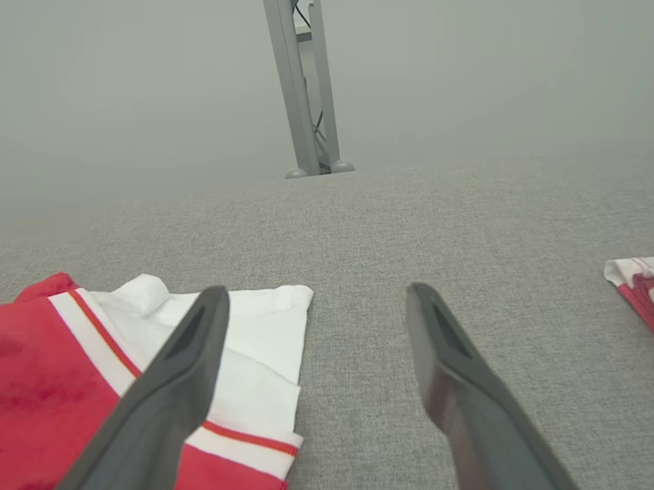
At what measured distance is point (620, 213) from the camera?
29.9 cm

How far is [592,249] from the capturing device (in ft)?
0.889

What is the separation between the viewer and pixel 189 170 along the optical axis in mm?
710

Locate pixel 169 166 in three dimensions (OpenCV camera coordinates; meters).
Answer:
(-0.258, -0.128, 0.705)

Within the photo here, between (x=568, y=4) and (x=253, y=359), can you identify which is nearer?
(x=253, y=359)

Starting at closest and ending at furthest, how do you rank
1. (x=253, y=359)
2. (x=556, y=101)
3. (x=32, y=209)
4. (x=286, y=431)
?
(x=286, y=431) → (x=253, y=359) → (x=556, y=101) → (x=32, y=209)

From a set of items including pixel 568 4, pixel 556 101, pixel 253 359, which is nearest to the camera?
pixel 253 359

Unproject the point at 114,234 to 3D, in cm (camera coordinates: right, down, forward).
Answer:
(-18.3, -0.9, 37.0)

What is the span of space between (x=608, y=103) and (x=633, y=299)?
21.55 inches

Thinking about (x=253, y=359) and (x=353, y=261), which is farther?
(x=353, y=261)

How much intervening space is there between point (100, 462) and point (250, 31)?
63.2 cm

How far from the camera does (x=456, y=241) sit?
0.295m

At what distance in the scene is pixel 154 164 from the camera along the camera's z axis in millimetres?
703

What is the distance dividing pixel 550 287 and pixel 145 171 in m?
0.641

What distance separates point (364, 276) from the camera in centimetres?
27.5

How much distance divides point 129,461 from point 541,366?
19.4cm

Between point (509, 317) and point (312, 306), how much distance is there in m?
0.106

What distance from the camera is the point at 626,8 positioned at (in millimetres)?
571

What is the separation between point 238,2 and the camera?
0.572 meters

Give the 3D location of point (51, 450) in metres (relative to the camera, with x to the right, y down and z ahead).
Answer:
(-0.106, 0.079, 0.167)

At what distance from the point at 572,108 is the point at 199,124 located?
1.853 feet

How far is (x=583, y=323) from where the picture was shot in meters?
0.225

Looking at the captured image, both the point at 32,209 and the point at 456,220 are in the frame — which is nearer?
the point at 456,220
